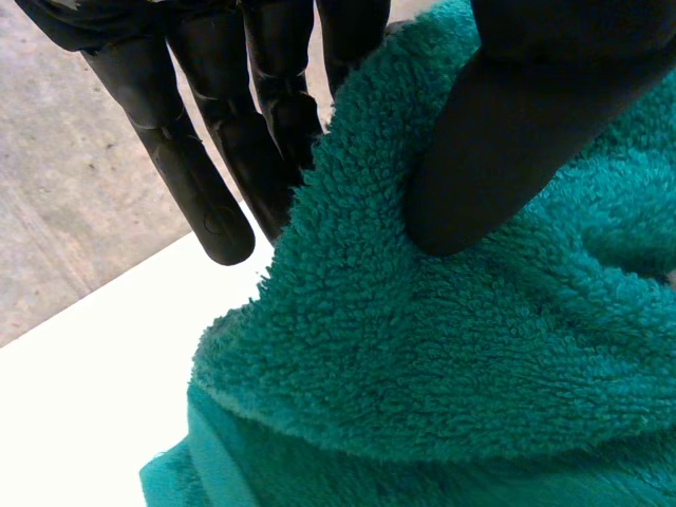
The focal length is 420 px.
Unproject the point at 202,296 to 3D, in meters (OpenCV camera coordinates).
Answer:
(-0.127, 0.036, 0.385)

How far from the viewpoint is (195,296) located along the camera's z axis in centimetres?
39.2

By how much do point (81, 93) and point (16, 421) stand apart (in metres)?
0.453

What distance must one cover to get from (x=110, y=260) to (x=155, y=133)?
1.849 ft

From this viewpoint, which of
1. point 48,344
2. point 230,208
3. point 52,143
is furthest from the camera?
point 52,143

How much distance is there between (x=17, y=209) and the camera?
1.735 feet

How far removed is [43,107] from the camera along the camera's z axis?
0.542 metres

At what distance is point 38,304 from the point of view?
54.9cm

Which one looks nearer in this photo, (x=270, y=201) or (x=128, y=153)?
(x=270, y=201)

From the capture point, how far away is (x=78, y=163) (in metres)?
0.572

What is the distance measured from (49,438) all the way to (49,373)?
0.121 metres

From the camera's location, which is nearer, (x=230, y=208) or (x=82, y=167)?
(x=230, y=208)

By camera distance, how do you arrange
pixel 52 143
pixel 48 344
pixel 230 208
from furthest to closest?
1. pixel 52 143
2. pixel 48 344
3. pixel 230 208

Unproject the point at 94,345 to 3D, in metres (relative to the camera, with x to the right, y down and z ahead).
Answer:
(-0.229, 0.083, 0.385)

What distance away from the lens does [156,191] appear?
64.5 centimetres

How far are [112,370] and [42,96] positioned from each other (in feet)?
1.400

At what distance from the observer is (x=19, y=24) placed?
523 millimetres

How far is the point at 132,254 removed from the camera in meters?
0.626

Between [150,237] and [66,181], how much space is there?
0.441 ft

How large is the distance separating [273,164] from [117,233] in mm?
569

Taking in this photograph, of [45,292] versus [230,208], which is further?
[45,292]

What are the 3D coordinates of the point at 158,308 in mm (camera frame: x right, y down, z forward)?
(-176, 51, 405)

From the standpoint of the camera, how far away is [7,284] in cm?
52.7
